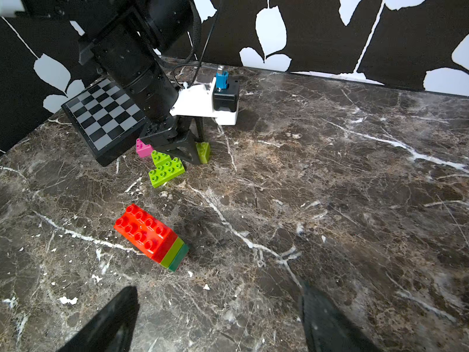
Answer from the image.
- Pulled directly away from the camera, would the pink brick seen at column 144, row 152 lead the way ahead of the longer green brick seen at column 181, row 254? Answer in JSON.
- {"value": "yes"}
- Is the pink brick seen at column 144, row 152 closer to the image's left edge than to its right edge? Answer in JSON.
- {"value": "yes"}
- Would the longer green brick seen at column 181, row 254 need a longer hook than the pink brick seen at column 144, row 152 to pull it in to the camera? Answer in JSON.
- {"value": "no"}
